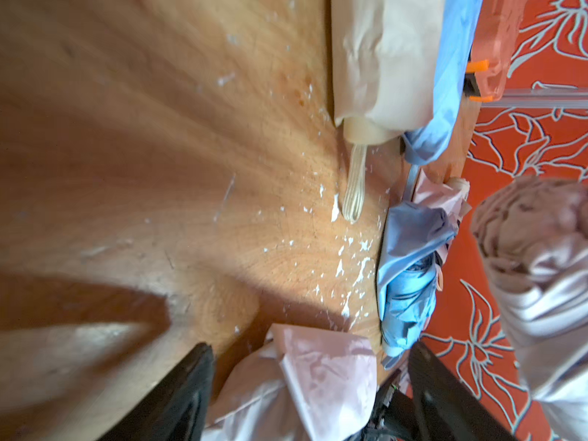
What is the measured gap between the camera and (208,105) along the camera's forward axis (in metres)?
0.093

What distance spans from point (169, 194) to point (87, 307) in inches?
1.56

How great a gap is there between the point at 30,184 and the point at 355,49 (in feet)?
0.400

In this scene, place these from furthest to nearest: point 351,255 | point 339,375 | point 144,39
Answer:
point 351,255 → point 339,375 → point 144,39

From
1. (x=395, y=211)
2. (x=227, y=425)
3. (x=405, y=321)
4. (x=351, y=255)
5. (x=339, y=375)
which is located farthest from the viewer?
(x=405, y=321)

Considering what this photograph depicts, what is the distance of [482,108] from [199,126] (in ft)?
3.128

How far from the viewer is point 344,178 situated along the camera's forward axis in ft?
0.589

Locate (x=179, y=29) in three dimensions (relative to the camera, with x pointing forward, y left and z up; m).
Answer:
(0.080, 0.036, 0.057)

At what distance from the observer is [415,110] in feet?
0.390

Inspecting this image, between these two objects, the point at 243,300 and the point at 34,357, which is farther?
the point at 243,300

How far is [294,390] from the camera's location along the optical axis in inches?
4.08

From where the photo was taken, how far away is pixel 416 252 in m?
0.249

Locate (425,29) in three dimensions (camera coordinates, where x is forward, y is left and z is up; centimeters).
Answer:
(10.3, -5.7, 7.8)

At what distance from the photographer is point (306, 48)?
120mm

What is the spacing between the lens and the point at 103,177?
0.075m

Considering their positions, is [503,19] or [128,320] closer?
[128,320]

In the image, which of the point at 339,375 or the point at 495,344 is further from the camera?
the point at 495,344

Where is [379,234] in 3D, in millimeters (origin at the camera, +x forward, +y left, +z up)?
(264, -94, -13)

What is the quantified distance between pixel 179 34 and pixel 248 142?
0.041 metres

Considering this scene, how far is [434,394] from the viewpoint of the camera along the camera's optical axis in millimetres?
74

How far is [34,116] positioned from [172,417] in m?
0.080

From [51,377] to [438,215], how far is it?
0.284 metres

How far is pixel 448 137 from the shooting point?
0.741 ft
